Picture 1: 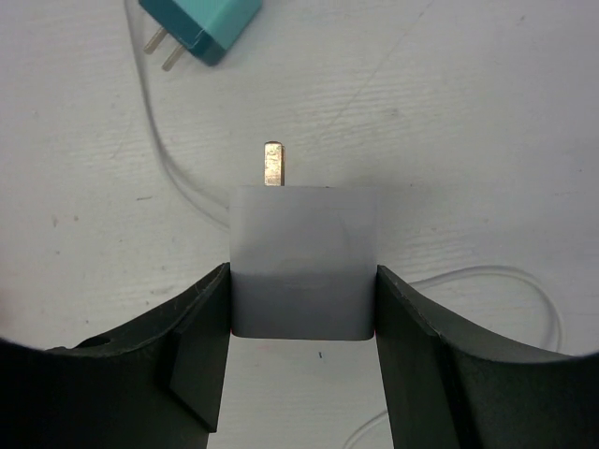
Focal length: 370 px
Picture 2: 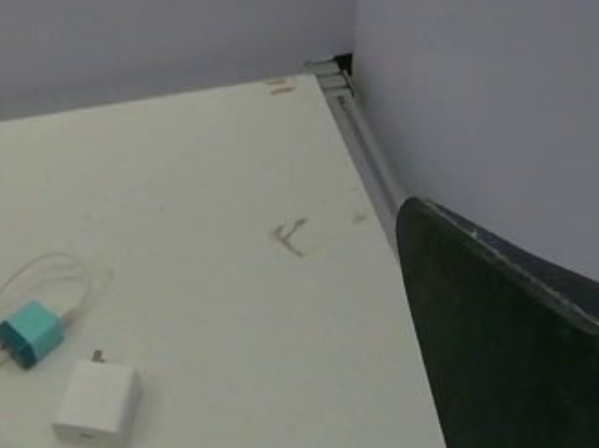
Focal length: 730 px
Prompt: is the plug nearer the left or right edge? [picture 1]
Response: left

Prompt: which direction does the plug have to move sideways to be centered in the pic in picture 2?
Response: right

